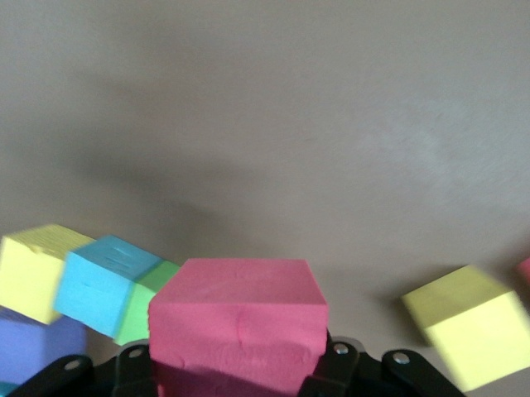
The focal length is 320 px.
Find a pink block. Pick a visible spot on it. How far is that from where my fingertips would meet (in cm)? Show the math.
Where the fingertips would meet: at (245, 316), depth ≈ 16.4 cm
Pink block: at (238, 326), depth ≈ 10.7 cm
Ahead = object depth − fingertip depth = 10.7 − 16.4 = -5.7 cm
Right of the fingertips ≈ 0.1 cm
Down from the fingertips ≈ -1.8 cm
Distance = √(ahead² + right² + down²) = √((-5.7)² + 0.1² + (-1.8)²) = 6.0 cm
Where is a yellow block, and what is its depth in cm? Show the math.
Location: (34, 252)
Opposite edges: (16, 311), (53, 225)
Size in the image = √((53 − 16)² + (311 − 225)²) = 94 px
Real size ≈ 8.3 cm
Distance from the camera = focal length × real size / size in the image = 320 × 8.3 / 94 = 28.3 cm
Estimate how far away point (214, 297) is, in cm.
11.2
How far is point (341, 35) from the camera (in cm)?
27.4
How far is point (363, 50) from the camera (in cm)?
27.4
